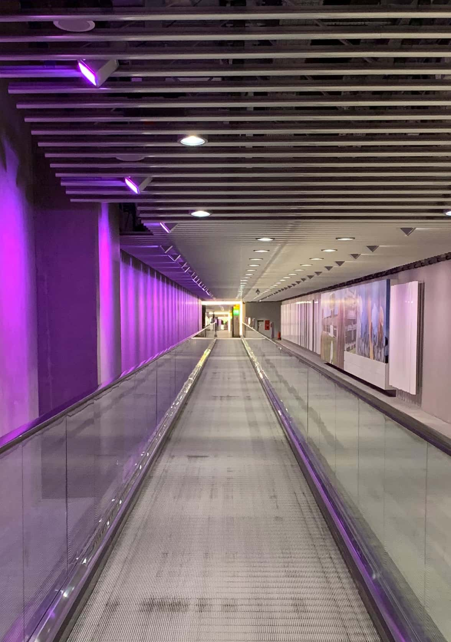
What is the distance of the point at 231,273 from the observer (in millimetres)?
16531

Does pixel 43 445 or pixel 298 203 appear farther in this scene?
pixel 298 203

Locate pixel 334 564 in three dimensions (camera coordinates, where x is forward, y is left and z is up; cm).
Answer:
(325, -66, -146)

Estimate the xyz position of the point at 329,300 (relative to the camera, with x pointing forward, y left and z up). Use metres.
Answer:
(24.69, -4.75, 0.95)

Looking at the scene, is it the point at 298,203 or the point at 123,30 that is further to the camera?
the point at 298,203

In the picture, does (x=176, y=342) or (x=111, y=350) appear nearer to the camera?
(x=111, y=350)

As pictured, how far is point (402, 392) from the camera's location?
15508 millimetres

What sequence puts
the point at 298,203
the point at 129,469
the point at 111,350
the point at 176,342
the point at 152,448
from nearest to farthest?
the point at 129,469, the point at 152,448, the point at 298,203, the point at 111,350, the point at 176,342

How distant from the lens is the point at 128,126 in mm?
4410

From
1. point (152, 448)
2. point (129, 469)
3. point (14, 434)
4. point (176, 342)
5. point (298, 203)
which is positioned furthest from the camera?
point (176, 342)

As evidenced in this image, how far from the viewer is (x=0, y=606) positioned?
2.17 meters

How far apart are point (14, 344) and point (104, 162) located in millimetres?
2151

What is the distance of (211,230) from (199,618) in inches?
252

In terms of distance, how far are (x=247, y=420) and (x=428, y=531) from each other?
520 cm

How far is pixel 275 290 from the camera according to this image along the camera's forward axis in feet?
91.5

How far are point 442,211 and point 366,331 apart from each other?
11.9m

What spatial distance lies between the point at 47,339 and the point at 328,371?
372cm

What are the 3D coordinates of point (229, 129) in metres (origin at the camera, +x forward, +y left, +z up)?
(4.39, -0.03, 1.55)

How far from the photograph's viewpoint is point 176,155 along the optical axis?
500cm

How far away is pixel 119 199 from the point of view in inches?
258

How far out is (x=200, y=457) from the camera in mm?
5602

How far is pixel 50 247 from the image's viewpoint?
6922 mm

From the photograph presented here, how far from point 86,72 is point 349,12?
161 centimetres
